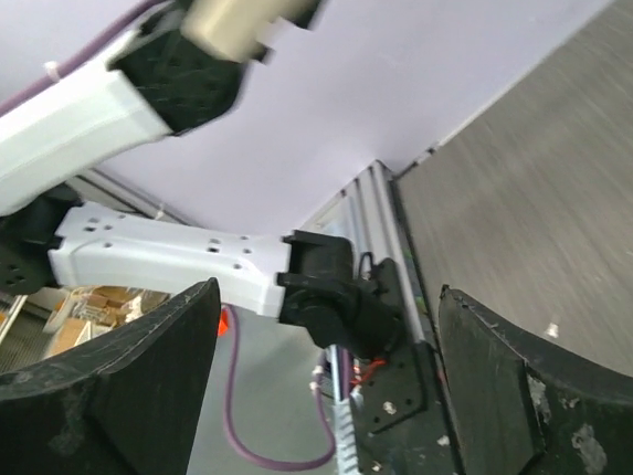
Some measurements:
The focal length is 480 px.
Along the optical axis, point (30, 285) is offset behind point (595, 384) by 33 cm.
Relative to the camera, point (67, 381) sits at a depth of 7 cm.
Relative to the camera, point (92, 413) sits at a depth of 7 cm.
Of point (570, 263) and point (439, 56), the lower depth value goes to point (570, 263).
